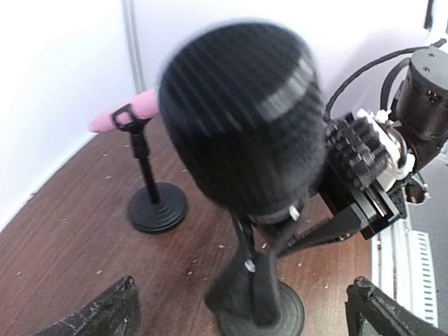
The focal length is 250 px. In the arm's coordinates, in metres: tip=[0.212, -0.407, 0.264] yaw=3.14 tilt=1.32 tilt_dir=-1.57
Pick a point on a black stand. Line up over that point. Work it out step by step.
Black stand: at (157, 205)
Spot straight below the gripper: (244, 294)
Offset right in the image ≈ -0.151 m
Offset up in the image ≈ 0.240 m
Image right, in the arm's axes = (cos(yaw), sin(yaw)) = (cos(3.14), sin(3.14)) = (-1.000, 0.002)
Image up, in the arm's axes = (-sin(yaw), cos(yaw)) = (-0.002, -1.000)
Move = offset right * image right + offset up * image up = -0.151 * (-1.000, 0.002) + 0.240 * (-0.002, -1.000) = (0.151, -0.240) m
Goal = tip + move = (0.212, -0.407) + (0.151, -0.240) = (0.363, -0.647) m
Distance to move = sqrt(0.151^2 + (-0.240)^2) = 0.284 m
Lined up already (within 0.02 m)? 0.284 >= 0.02, so no
